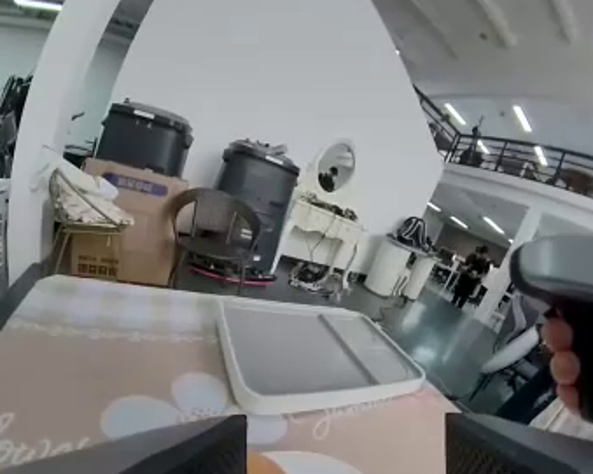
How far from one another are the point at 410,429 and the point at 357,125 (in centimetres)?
286.6

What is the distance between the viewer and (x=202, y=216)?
158.4 centimetres

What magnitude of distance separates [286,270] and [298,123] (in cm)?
139.8

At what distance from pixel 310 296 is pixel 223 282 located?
772 mm

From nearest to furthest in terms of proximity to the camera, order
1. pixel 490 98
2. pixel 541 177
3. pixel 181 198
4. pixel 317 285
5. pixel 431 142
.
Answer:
1. pixel 181 198
2. pixel 317 285
3. pixel 431 142
4. pixel 541 177
5. pixel 490 98

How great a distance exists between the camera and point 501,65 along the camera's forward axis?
457.1 cm

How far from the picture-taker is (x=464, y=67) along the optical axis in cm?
539.2

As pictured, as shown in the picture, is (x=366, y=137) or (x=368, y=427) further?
(x=366, y=137)

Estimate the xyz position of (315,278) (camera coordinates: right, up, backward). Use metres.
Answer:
(0.177, -0.393, -2.482)

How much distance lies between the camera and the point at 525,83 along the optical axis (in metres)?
4.148

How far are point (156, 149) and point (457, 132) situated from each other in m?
6.013

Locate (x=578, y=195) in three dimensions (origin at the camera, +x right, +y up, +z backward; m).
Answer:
(4.202, 0.913, -2.749)

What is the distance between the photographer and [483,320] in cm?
375.6

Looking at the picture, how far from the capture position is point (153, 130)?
1462 millimetres

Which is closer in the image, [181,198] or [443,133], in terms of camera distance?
[181,198]

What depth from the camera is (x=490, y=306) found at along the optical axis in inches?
145.92

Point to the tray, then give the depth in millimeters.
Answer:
[299,357], 331 millimeters

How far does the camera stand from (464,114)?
6377 millimetres
